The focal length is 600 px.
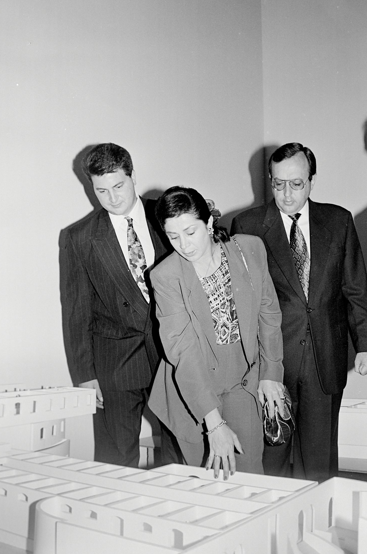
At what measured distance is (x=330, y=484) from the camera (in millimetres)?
1134

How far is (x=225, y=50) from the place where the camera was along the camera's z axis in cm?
412

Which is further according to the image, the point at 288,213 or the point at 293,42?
the point at 293,42

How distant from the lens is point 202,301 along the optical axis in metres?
1.79

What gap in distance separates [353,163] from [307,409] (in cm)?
237

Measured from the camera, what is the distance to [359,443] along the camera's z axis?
248 centimetres

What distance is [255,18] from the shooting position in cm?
453

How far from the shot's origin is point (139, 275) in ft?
7.46

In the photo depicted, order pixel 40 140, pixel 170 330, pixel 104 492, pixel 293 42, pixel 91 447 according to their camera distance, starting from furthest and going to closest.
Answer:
pixel 293 42, pixel 40 140, pixel 91 447, pixel 170 330, pixel 104 492

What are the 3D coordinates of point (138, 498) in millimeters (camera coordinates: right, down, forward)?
(-84, 417, 1118)

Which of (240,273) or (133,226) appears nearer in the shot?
(240,273)

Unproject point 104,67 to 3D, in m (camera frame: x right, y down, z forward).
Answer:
(-0.40, -1.05, 3.01)

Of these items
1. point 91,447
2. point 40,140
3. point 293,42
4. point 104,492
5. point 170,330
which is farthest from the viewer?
point 293,42

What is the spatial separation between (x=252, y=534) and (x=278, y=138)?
3930 millimetres

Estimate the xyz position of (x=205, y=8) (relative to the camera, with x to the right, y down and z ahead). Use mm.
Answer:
(144, -1758, 3914)

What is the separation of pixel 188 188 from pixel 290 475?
4.54ft

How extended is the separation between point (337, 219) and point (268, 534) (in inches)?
59.7

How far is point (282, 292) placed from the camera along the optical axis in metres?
2.24

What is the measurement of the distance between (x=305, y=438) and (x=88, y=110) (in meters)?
1.81

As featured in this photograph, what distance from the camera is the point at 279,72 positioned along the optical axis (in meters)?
4.50

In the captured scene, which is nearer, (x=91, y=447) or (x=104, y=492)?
(x=104, y=492)

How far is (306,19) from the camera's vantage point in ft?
14.3

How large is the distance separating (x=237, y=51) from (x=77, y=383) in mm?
2772
